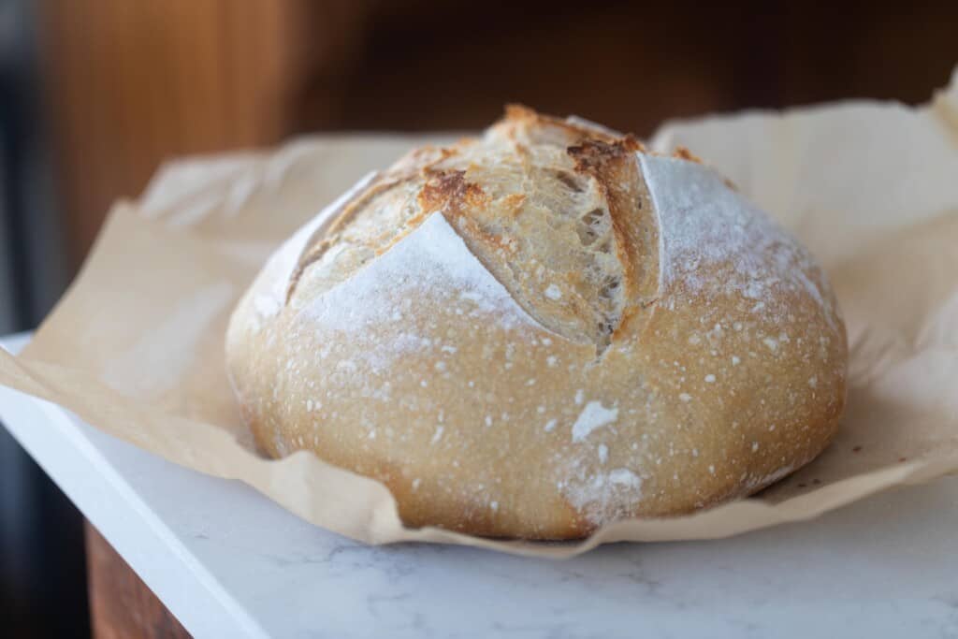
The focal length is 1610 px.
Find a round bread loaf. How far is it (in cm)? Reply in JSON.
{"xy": [543, 337], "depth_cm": 55.0}
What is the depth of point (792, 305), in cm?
58.6
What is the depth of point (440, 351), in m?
0.550
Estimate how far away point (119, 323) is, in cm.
70.4
